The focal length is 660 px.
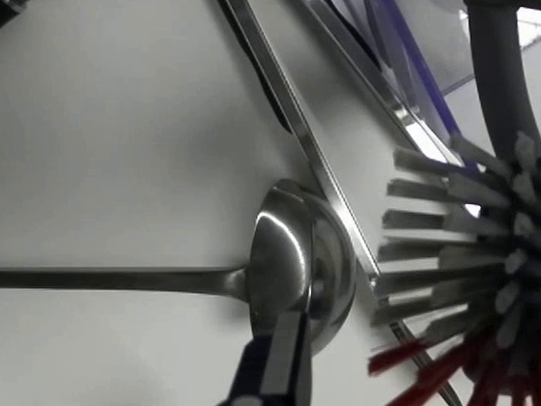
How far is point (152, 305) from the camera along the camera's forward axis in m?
0.362

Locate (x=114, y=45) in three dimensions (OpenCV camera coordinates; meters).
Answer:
(-0.070, -0.072, 0.326)

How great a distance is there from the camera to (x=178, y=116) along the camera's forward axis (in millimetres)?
334

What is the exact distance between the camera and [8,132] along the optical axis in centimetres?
33.9

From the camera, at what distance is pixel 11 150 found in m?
0.342

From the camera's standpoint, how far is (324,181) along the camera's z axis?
1.108ft

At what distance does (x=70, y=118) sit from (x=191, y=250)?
0.281ft

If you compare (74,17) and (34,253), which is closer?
(74,17)

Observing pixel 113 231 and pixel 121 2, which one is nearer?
pixel 121 2

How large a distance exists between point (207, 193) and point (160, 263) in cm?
4.6

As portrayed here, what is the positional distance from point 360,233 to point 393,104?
6.9 centimetres

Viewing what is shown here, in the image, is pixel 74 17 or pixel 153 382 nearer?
pixel 74 17

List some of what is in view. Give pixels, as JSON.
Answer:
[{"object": "brush", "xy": [523, 271]}]

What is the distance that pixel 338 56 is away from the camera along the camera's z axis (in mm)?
323

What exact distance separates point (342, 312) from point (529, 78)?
150 mm

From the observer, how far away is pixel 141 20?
0.323 m

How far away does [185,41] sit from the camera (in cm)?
32.5

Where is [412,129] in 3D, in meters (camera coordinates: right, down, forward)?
(0.072, -0.037, 0.327)
